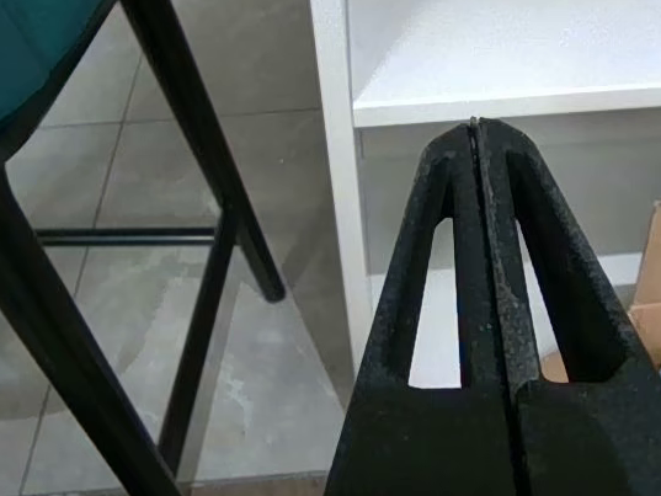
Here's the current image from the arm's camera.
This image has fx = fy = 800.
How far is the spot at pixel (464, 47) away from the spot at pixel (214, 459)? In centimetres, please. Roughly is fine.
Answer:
54 centimetres
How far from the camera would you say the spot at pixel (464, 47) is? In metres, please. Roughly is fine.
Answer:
0.55 metres
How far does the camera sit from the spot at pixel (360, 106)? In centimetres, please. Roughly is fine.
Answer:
52 centimetres
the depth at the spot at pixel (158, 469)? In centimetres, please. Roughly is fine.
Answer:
63 centimetres
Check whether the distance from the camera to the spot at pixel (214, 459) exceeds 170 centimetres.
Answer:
no
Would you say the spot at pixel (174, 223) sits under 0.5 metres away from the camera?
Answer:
no
